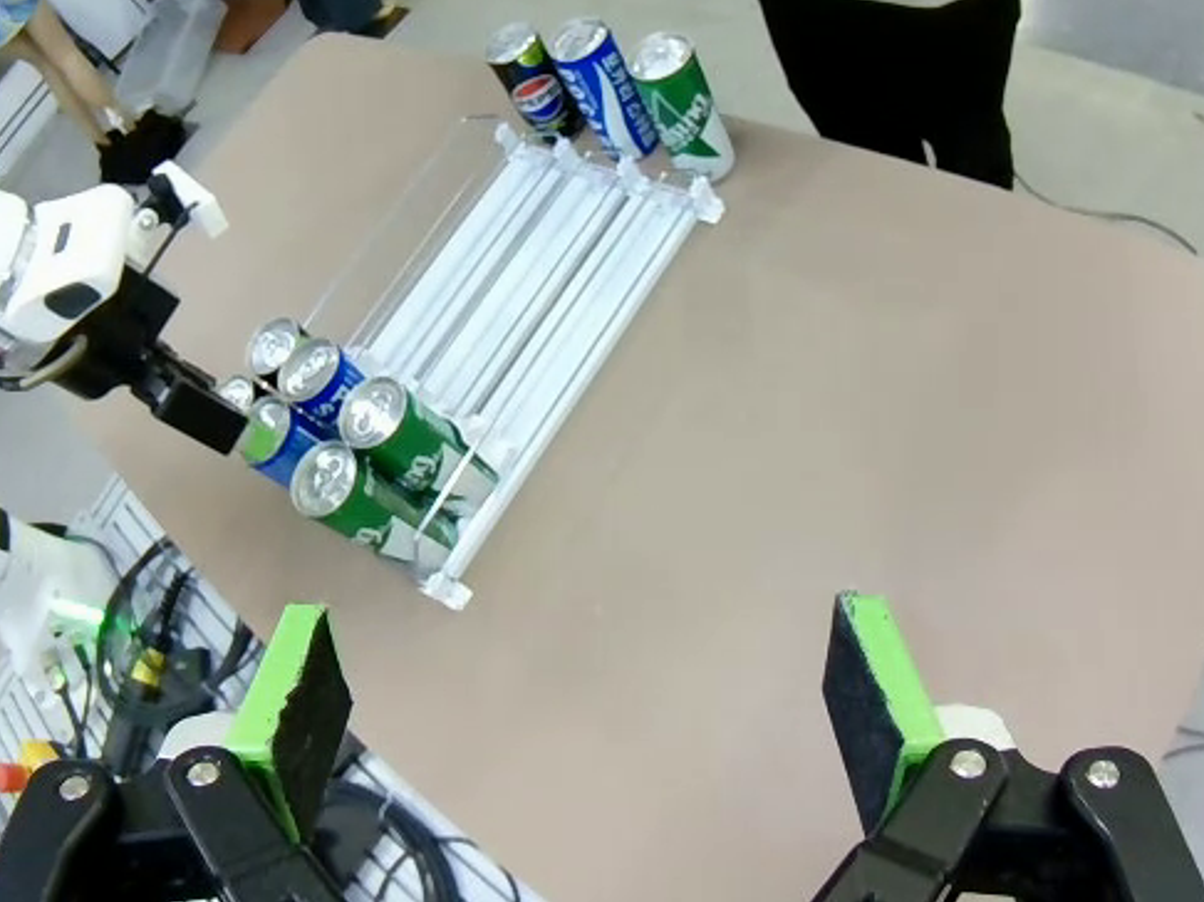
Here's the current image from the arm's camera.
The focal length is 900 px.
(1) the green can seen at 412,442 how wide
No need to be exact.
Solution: about 5 cm
